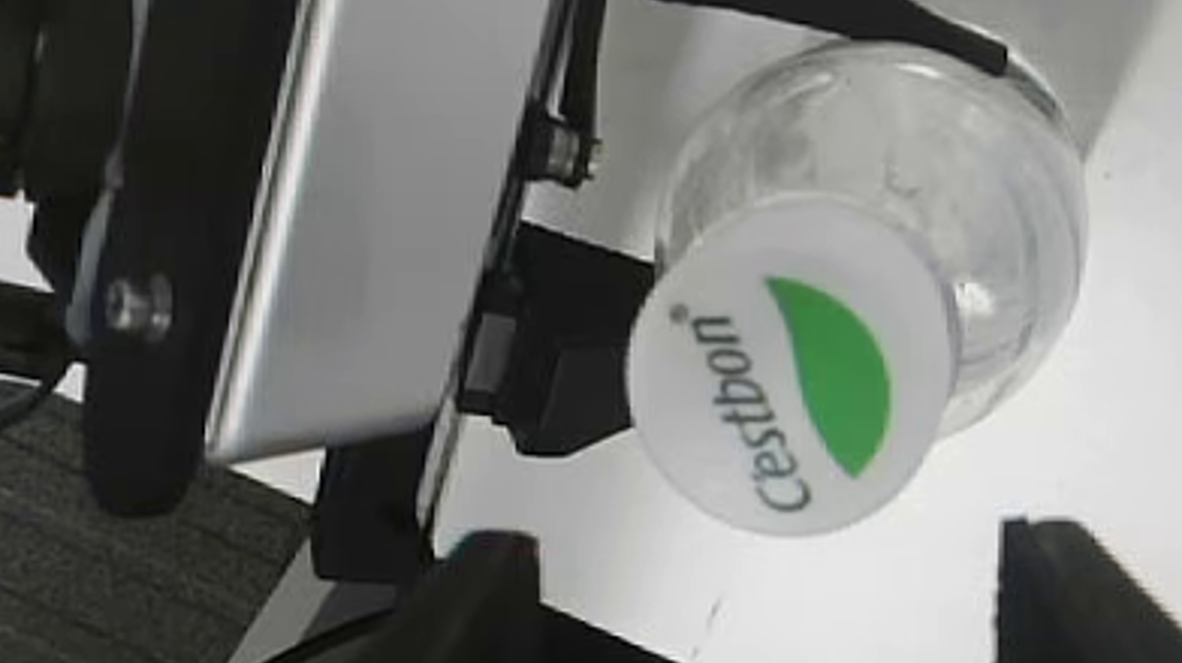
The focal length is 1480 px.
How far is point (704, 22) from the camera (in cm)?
31.2
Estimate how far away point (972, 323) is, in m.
0.183
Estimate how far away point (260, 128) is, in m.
0.133
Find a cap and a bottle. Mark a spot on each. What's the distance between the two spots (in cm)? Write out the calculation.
Cap: at (794, 351), depth: about 14.1 cm
Bottle: at (875, 212), depth: about 14.3 cm
Gap in the image plane: about 1.6 cm
Depth gap = 14.3 - 14.1 = 0.2 cm
Total distance = sqrt(gap in the image plane^2 + depth gap^2) = sqrt(1.6^2 + 0.2^2) = 1.6 cm
